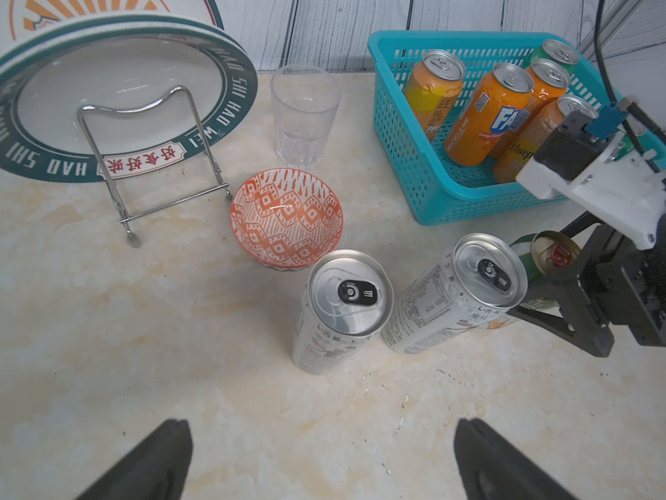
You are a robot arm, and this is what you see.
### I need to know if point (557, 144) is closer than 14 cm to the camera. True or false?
false

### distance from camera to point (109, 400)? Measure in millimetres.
232 mm

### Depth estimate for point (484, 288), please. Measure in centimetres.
19.6 cm

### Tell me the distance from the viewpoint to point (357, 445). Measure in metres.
0.259 m

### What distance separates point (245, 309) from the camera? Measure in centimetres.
29.3 cm

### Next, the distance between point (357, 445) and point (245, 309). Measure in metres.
0.161 m

